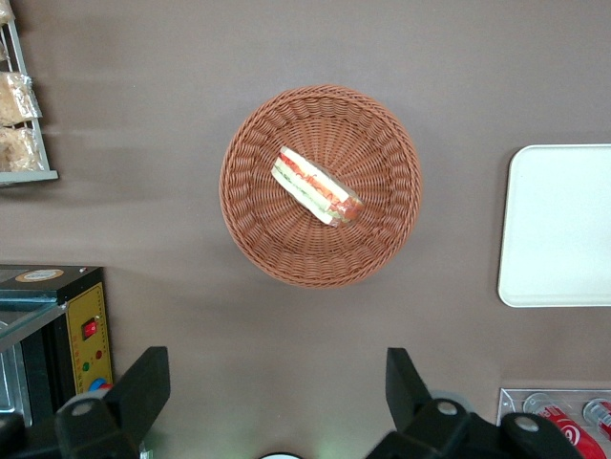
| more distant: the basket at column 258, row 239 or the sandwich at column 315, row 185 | basket |
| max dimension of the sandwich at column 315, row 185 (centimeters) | 14 |
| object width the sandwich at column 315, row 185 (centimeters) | 5 |
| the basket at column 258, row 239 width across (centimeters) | 29 |
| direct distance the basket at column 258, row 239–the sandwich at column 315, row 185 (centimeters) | 14 |
